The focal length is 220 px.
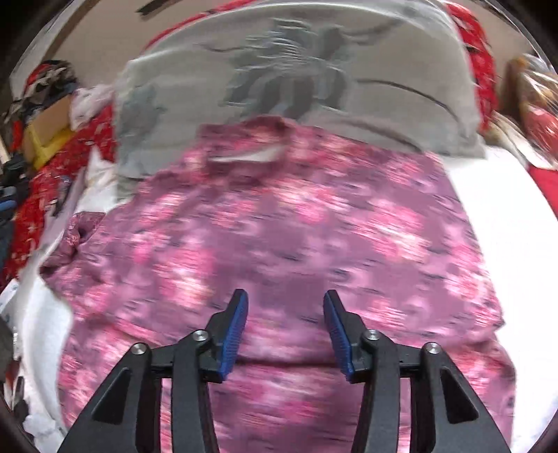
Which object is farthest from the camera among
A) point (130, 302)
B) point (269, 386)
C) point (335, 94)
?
point (335, 94)

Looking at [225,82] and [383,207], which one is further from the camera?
[225,82]

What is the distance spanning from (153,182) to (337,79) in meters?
0.270

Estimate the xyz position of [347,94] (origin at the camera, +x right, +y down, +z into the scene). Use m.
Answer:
(0.078, -0.169, 0.204)

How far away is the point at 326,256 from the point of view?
6.21 inches

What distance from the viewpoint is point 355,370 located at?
0.063 metres

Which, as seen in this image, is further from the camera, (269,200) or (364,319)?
(269,200)

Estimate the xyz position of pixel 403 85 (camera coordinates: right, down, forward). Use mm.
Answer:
(147, -184, 180)

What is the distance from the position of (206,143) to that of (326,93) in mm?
157

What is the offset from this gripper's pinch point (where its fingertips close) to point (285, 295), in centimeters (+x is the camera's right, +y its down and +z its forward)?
(0.1, 0.3, 1.4)

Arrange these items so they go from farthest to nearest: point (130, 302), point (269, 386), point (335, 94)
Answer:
point (335, 94) → point (130, 302) → point (269, 386)

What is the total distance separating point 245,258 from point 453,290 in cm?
16.6

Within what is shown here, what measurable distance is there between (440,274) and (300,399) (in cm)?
13.3

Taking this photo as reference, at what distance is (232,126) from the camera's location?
239mm

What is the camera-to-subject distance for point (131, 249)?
0.629 ft

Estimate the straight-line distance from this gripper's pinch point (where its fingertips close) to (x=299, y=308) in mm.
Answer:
16

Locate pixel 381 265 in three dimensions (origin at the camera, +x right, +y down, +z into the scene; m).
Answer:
(0.074, 0.020, 0.147)

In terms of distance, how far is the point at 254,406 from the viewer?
0.098m

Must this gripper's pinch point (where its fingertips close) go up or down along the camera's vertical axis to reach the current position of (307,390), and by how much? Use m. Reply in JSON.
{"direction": "down", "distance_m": 0.051}

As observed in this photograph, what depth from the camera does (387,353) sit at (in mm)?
64

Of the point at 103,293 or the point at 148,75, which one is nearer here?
the point at 103,293

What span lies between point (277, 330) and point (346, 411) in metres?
0.069

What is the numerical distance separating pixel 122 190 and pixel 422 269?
1.435ft

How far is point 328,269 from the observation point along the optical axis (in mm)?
151

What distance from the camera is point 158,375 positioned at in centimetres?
6.2

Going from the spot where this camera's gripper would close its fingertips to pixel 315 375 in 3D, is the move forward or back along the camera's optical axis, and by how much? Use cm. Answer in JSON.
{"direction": "back", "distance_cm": 2.3}

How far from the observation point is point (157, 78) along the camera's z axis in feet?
0.731
